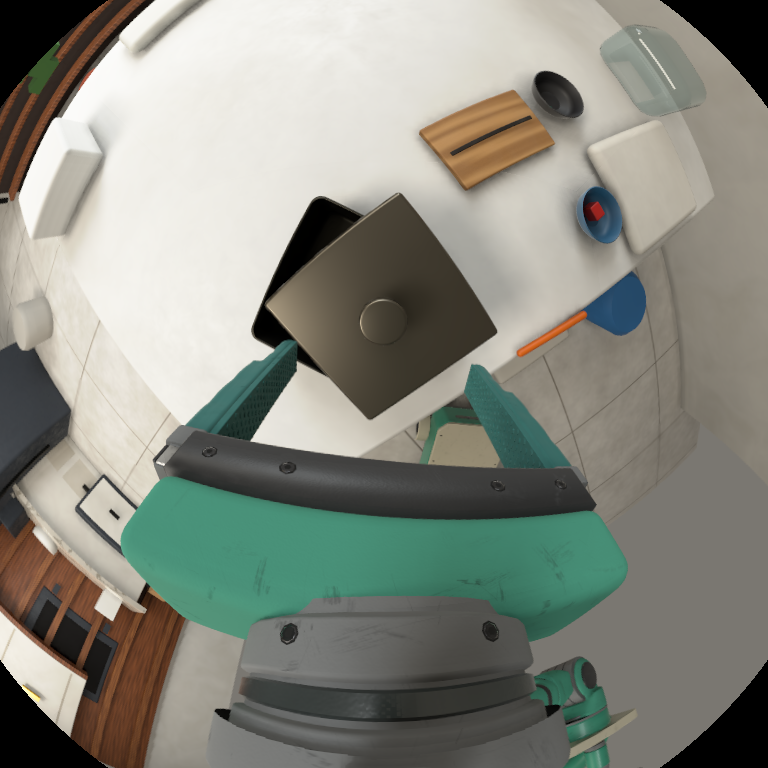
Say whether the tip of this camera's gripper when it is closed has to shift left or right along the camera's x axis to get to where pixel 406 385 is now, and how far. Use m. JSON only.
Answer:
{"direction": "right", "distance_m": 0.032}

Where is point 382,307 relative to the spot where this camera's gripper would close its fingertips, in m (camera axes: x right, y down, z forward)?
(-0.001, -0.072, 0.100)

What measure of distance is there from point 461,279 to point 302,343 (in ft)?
0.737

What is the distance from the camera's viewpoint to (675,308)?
3.611 feet

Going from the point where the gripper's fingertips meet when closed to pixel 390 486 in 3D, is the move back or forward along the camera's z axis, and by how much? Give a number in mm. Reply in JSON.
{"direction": "back", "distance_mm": 138}

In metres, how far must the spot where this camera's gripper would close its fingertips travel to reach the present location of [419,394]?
0.342

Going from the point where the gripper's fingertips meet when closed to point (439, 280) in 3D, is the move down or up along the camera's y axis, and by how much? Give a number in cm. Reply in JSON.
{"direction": "up", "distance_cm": 11.7}

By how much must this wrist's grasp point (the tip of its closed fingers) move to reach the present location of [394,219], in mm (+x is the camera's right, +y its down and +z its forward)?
(13, -186, 96)

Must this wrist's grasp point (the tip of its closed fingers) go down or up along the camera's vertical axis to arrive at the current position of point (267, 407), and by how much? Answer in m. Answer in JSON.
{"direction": "down", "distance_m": 0.026}

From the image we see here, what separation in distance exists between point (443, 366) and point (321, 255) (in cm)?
21.8

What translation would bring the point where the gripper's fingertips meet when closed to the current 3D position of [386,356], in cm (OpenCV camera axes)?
(0.4, -2.4, 17.2)

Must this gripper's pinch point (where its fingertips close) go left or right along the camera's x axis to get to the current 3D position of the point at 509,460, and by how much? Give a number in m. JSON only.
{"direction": "right", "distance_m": 0.063}

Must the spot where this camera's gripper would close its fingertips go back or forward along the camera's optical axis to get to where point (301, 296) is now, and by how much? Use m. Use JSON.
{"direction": "forward", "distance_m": 0.136}

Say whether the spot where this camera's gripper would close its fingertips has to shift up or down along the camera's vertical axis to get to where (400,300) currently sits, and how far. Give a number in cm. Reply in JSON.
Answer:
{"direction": "up", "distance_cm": 9.2}

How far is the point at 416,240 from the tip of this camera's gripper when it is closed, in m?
0.198

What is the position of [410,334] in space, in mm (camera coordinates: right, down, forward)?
(35, -65, 367)

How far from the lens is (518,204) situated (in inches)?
15.26

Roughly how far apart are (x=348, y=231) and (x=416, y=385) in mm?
225

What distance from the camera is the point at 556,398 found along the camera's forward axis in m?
1.372

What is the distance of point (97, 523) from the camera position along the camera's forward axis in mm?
1378
